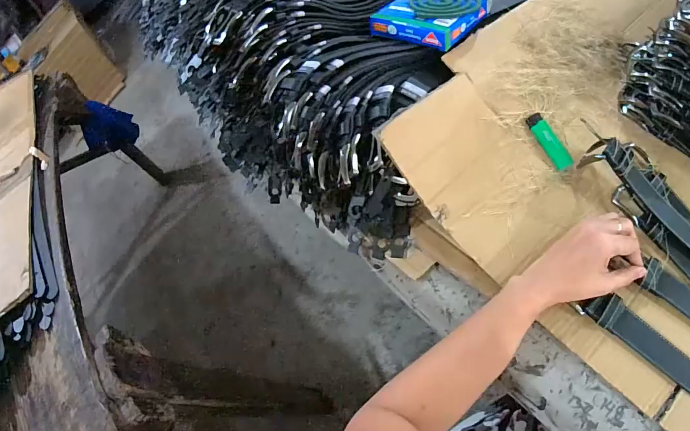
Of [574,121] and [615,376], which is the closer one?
[615,376]

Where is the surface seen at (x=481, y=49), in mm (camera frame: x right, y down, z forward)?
(172, -220, 479)

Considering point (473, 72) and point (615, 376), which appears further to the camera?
point (473, 72)

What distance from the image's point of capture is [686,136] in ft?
1.21

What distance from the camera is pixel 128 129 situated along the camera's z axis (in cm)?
149.2

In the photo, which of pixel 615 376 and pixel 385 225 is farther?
pixel 385 225

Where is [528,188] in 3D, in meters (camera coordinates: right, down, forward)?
(0.209, -0.031, 0.430)

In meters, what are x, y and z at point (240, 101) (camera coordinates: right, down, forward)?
(-0.150, -0.156, 0.539)

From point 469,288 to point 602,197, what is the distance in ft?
0.65

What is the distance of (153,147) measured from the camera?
205.7 centimetres

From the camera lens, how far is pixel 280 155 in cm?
50.1

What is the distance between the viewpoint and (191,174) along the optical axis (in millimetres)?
1889

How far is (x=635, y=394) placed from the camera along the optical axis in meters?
0.31

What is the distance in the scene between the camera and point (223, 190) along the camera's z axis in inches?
68.93

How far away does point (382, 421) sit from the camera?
1.143ft

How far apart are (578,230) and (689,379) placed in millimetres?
217

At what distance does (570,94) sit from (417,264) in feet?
0.99

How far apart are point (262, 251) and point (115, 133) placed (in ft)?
2.62

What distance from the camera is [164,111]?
2330mm

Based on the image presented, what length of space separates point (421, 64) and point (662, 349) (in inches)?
17.64

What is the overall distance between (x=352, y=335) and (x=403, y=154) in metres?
0.97
